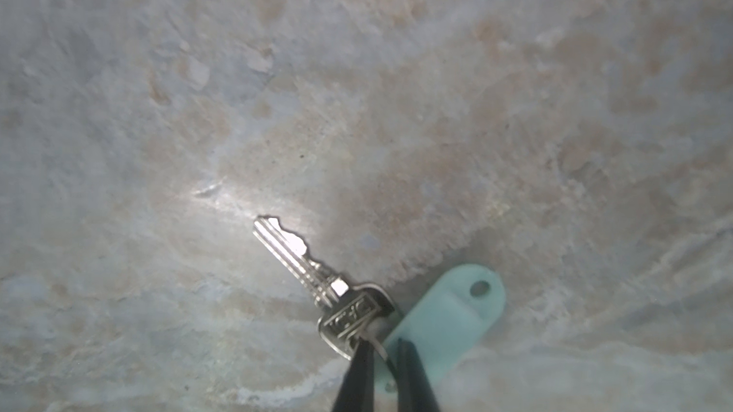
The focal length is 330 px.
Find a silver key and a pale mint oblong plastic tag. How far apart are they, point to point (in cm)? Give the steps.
Silver key: at (350, 303), depth ≈ 9.9 cm
Pale mint oblong plastic tag: at (460, 307), depth ≈ 9.5 cm
Offset across the image ≈ 3.3 cm
Depth offset = 9.9 − 9.5 = 0.4 cm
Distance = √(offset across the image² + depth offset²) = √(3.3² + 0.4²) = 3.3 cm
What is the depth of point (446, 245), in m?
0.094
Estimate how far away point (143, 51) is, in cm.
8.2
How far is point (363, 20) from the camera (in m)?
0.078
